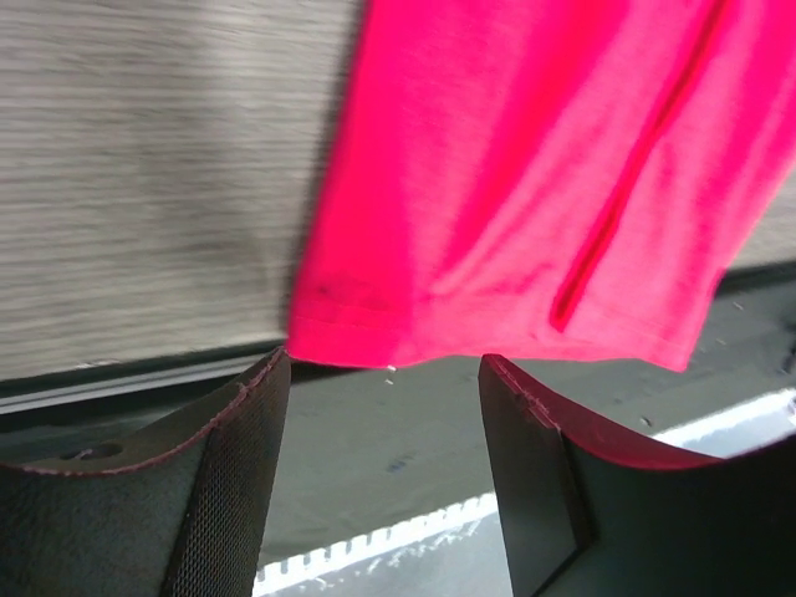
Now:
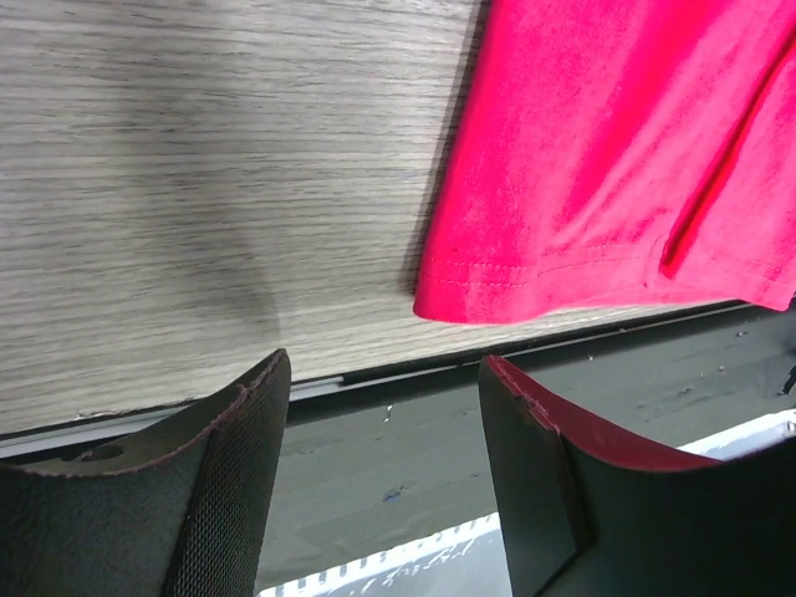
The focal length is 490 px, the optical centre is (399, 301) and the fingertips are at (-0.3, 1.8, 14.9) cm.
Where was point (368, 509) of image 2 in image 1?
[373, 479]
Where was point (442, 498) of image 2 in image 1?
[447, 470]
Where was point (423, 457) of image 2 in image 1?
[427, 424]
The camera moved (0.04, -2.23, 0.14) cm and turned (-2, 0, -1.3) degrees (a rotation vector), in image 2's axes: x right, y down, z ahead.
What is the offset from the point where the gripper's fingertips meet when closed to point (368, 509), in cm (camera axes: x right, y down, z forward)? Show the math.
In image 1: (373, 479)
Lens distortion: small
With the camera's turn undone = (373, 479) rotated by (2, 0, 1.3) degrees = (370, 459)
Shift in y = 459 - 509 = -50 px
Pixels from centre = 459 - 301 = 158 px
Depth = (focal length * move down - pixels from centre * move ahead) / shift = (490 * (-2.23) - 158 * 0.14) / (-50) = (-1092.7 - 22.12) / (-50) = -1114.82 / (-50) = 22.3 cm
Right of the camera = (x - centre x) * depth / focal length = (368 - 399) * 22.3 / 490 = -1.4 cm
Down from the camera = (y - centre y) * depth / focal length = (509 - 301) * 22.3 / 490 = 9.5 cm
From the fingertips = (right, down, depth) - fingertips = (-1.4, 9.5, 22.3) - (-0.3, 1.8, 14.9) = (-1.1, 7.7, 7.4) cm
Between the fingers? no
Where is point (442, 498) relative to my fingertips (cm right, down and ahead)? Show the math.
In image 1: (447, 470)
Lens distortion: small
With the camera's turn undone = (447, 470) rotated by (2, 0, 1.3) degrees = (443, 452)
Shift in y = 452 - 498 = -46 px
Pixels from centre = 452 - 301 = 151 px
Depth = (focal length * move down - pixels from centre * move ahead) / shift = (490 * (-2.23) - 151 * 0.14) / (-46) = (-1092.7 - 21.14) / (-46) = -1113.84 / (-46) = 24.2 cm
Right of the camera = (x - centre x) * depth / focal length = (442 - 399) * 24.2 / 490 = 2.1 cm
Down from the camera = (y - centre y) * depth / focal length = (498 - 301) * 24.2 / 490 = 9.7 cm
From the fingertips = (right, down, depth) - fingertips = (2.1, 9.7, 24.2) - (-0.3, 1.8, 14.9) = (2.4, 7.9, 9.3) cm
Between the fingers? no
